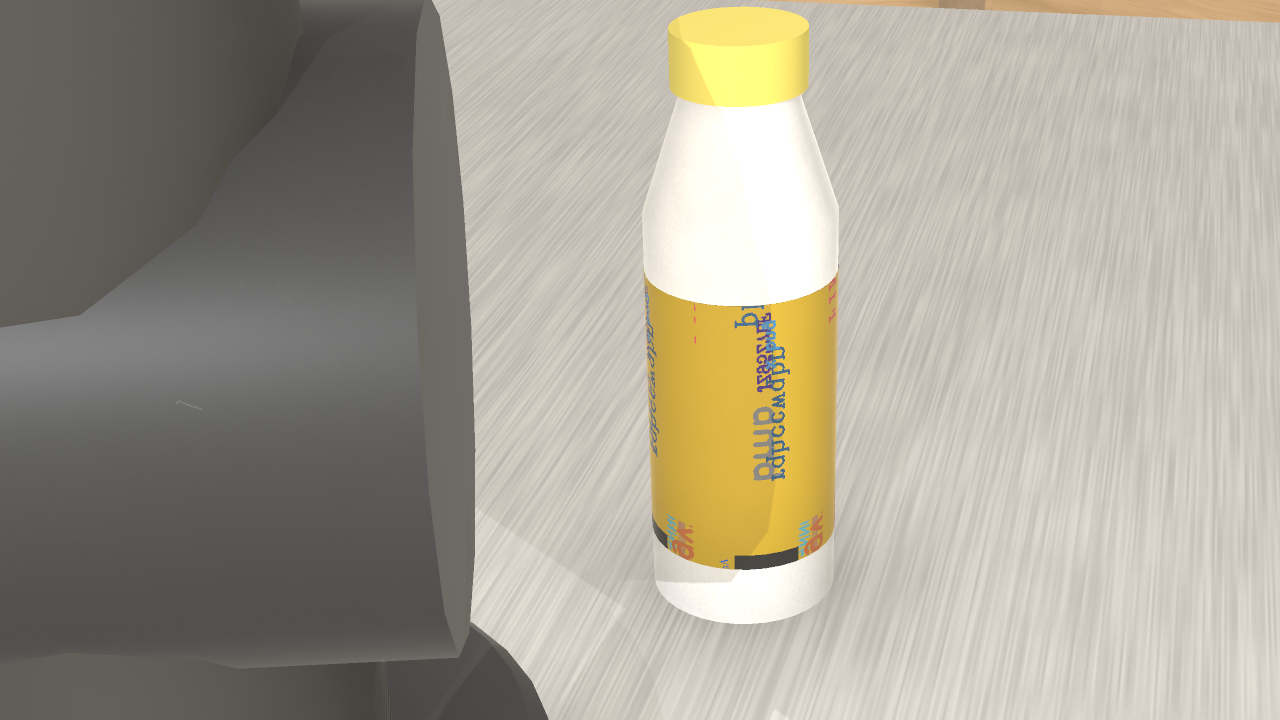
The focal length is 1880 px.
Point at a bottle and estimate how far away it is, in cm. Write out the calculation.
Location: (741, 325)
Opposite edges: (645, 315), (837, 315)
Apparent size = 837 - 645 = 192 px
Actual size ≈ 4.3 cm
Depth = focal length · actual size / apparent size = 1880 · 4.3 / 192 = 42.1 cm
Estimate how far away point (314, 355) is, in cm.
25.5
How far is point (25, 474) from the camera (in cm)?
25.8
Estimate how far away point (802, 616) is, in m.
0.442
